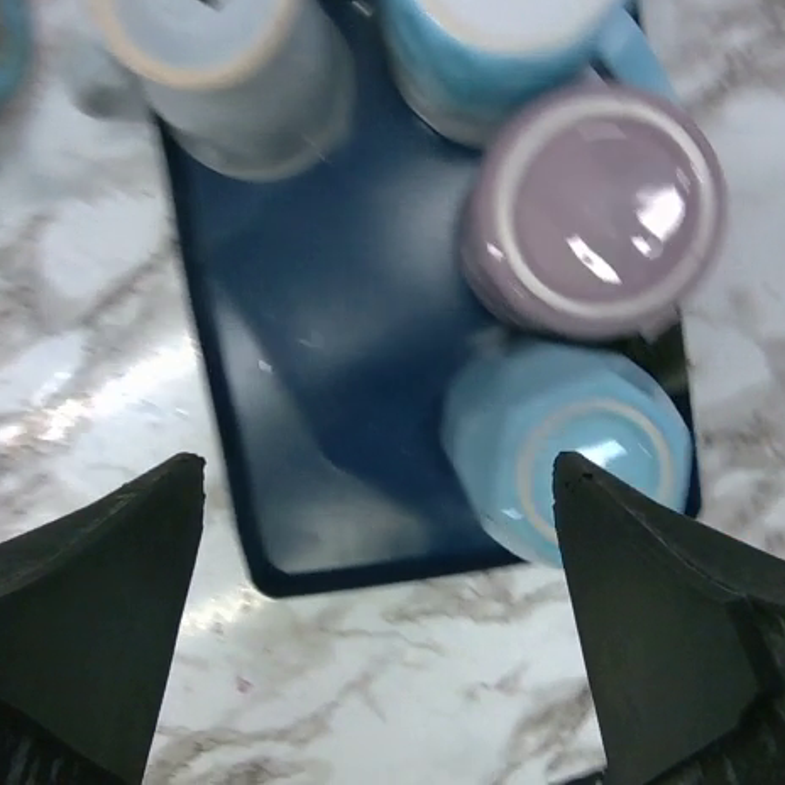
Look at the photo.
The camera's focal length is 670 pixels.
If the robot must leave behind whichever item appears nearer the top of the photo, which of the purple-based mug located at (596, 210) or the light blue faceted mug located at (479, 41) does it take?
The purple-based mug.

From the camera's view, if a tape measure were pulled out from the purple-based mug located at (596, 210) to reach the gripper, which way would it extend, left or right?
Left.

